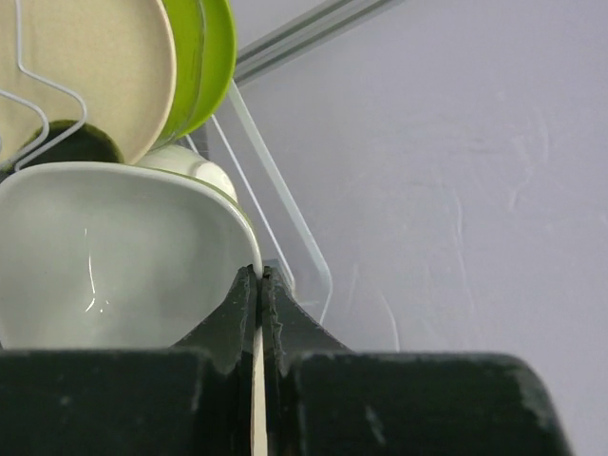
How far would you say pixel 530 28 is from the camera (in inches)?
15.17

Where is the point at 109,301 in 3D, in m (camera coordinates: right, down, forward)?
(-0.086, 0.033, 0.173)

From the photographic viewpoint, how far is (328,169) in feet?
1.491

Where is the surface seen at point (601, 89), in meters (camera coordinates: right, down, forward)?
(0.237, -0.110, 0.350)

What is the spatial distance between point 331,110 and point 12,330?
1.281ft

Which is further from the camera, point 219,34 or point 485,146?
point 485,146

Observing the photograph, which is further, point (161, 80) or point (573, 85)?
point (573, 85)

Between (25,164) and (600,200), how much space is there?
41.2cm

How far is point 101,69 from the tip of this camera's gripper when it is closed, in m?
0.179

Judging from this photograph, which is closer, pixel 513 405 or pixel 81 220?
pixel 513 405

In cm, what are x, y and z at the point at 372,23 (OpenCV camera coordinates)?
(7.6, -22.8, 46.4)

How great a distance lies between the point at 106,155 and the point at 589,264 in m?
0.356

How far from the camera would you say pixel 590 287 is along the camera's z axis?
327mm

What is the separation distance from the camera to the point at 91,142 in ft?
0.805

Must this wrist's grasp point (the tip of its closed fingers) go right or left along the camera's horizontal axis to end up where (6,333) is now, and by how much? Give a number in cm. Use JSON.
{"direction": "left", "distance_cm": 9.7}

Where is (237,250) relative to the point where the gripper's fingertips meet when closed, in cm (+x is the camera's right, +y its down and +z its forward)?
(-1.0, -0.9, 0.9)

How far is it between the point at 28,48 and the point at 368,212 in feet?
1.026

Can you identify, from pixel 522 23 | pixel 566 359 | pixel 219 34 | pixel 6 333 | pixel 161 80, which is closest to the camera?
pixel 6 333

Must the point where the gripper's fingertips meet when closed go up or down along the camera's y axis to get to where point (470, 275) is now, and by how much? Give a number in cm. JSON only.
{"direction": "down", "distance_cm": 2.4}

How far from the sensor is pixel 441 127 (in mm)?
406

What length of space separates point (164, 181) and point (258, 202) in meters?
0.337

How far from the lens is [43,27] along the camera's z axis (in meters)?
0.226

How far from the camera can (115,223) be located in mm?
161

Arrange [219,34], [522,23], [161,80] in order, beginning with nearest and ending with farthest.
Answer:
[161,80] < [219,34] < [522,23]

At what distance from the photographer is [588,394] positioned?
313mm

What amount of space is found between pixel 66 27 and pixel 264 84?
314 mm

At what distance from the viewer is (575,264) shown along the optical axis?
334mm
